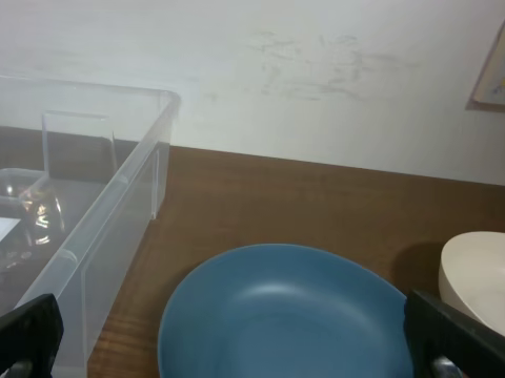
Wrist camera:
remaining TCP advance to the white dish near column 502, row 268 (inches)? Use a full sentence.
Depth-wise, along the approach, the white dish near column 502, row 268 lies in front of the fingers by 9.3 in.
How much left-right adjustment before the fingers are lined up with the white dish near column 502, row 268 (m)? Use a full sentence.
The lateral move that lines the hand up with the white dish near column 502, row 268 is 0.309 m to the right.
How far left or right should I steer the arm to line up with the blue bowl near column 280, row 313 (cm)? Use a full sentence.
For the fingers to line up with the blue bowl near column 280, row 313, the hand should shift 5.0 cm to the right.
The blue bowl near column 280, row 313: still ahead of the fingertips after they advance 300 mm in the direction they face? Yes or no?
no
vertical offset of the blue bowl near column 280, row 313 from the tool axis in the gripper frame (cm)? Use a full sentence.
The TCP, moving up or down in the gripper's own frame to center on the blue bowl near column 280, row 313, needs to go 16.2 cm down.
